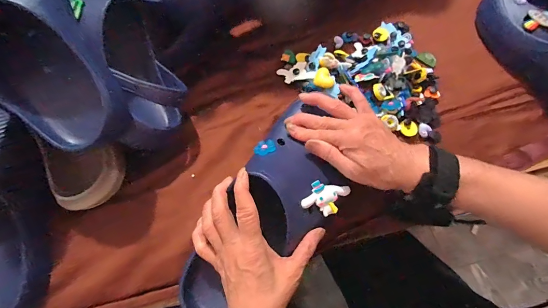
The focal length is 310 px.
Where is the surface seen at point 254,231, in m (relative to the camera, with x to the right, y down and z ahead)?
(-0.020, 0.079, 0.315)

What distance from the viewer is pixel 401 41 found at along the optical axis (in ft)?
1.57

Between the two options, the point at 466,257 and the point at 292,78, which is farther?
the point at 466,257

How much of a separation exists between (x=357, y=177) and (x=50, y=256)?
0.41 m

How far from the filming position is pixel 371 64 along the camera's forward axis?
438 mm

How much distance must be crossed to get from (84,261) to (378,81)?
1.571 feet

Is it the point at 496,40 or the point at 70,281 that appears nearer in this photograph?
the point at 70,281

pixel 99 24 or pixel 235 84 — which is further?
pixel 235 84

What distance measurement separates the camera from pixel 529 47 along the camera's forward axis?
436mm

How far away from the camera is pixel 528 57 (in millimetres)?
441

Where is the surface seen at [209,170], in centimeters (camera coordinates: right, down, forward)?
(-9.2, 2.3, 44.5)

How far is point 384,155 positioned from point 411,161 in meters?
0.03

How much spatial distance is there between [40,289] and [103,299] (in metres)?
0.07

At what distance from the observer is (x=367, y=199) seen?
388mm

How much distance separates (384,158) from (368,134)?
3.1cm

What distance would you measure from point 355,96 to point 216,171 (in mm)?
216

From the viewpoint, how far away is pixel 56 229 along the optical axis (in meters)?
0.42

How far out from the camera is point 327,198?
342 mm

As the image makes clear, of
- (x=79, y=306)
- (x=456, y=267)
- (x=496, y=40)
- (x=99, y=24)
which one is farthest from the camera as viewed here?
(x=456, y=267)

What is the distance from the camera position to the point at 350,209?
39.4cm

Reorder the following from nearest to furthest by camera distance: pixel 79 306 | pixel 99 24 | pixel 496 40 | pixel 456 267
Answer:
pixel 99 24
pixel 79 306
pixel 496 40
pixel 456 267

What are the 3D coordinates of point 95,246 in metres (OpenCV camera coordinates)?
(-0.248, 0.129, 0.430)

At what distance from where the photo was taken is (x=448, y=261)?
3.115 ft
